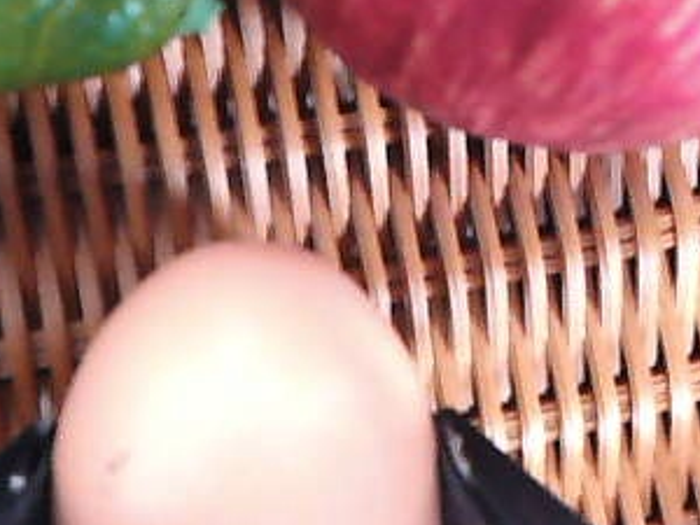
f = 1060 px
The point at (x=194, y=227) sits 138 millimetres from the camera.
Seen from the camera, the point at (x=617, y=449) lies at a depth of 151 millimetres.
Measured from the camera, the point at (x=509, y=236) is 146 millimetres away.
The point at (x=94, y=180) appears at a camera distance of 134 millimetres.
The distance from the camera to the point at (x=134, y=1) is 99 millimetres.
The point at (x=365, y=337) appears at a camera distance of 111 millimetres.
In this image, the depth of the point at (x=502, y=241) is roughly 145 millimetres.
